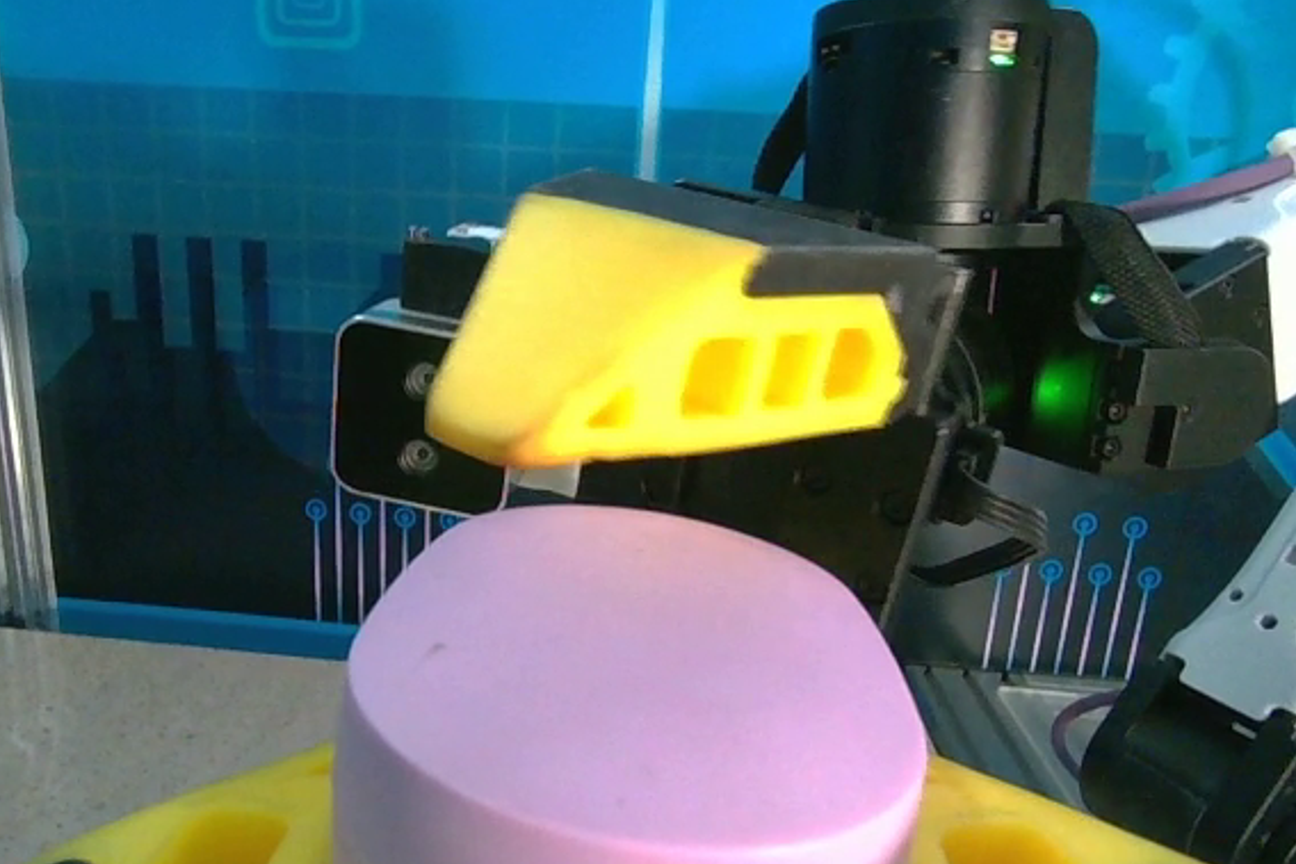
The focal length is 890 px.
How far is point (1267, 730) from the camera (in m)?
0.325
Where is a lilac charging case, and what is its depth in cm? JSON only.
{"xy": [630, 764], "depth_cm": 5.4}
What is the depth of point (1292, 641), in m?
0.331
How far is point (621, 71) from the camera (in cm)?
61.3
